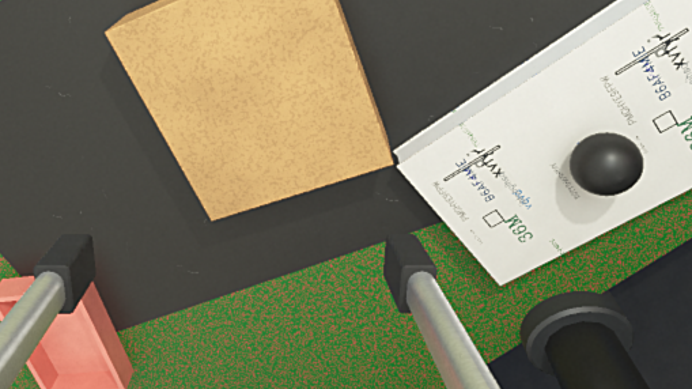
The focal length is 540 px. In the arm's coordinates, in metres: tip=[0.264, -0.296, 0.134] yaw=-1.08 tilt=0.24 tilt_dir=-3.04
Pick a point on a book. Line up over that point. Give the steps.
Book: at (560, 104)
Spot straight below the gripper: (283, 44)
Gap right in the picture: about 0.188 m
Gap up in the picture: about -0.041 m
Picture right, in the arm's axes = (cos(yaw), sin(yaw)) = (cos(-1.08), sin(-1.08)) = (0.471, -0.882)
Picture up, in the arm's axes = (-sin(yaw), cos(yaw)) = (0.882, 0.471)
Move = gap right * picture right + gap up * picture up = 0.188 * (0.471, -0.882) + (-0.041) * (0.882, 0.471) = (0.052, -0.185) m
Target = tip + move = (0.264, -0.296) + (0.052, -0.185) = (0.316, -0.481) m
Length of the move = sqrt(0.052^2 + (-0.185)^2) = 0.192 m
Already lined up (within 0.02 m)? 0.192 >= 0.02, so no
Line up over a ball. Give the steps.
Ball: at (607, 163)
Spot straight below the gripper: (283, 44)
Gap right in the picture: about 0.208 m
Gap up in the picture: about -0.065 m
Picture right, in the arm's axes = (cos(yaw), sin(yaw)) = (cos(-1.08), sin(-1.08)) = (0.471, -0.882)
Picture up, in the arm's axes = (-sin(yaw), cos(yaw)) = (0.882, 0.471)
Move = gap right * picture right + gap up * picture up = 0.208 * (0.471, -0.882) + (-0.065) * (0.882, 0.471) = (0.041, -0.214) m
Target = tip + move = (0.264, -0.296) + (0.041, -0.214) = (0.305, -0.510) m
Length of the move = sqrt(0.041^2 + (-0.214)^2) = 0.218 m
Already lined up (within 0.02 m)? 0.218 >= 0.02, so no
